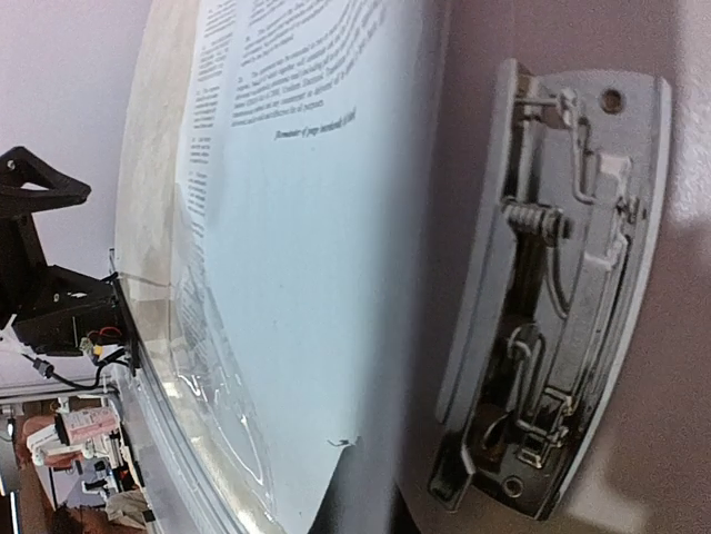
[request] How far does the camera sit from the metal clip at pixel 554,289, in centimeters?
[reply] 6.9 cm
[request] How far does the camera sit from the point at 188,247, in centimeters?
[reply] 22.9 cm
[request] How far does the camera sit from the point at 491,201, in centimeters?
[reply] 7.7 cm
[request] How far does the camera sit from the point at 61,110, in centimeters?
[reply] 47.0 cm
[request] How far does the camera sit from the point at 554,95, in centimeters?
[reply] 6.6 cm
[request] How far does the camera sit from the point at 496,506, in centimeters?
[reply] 7.6 cm
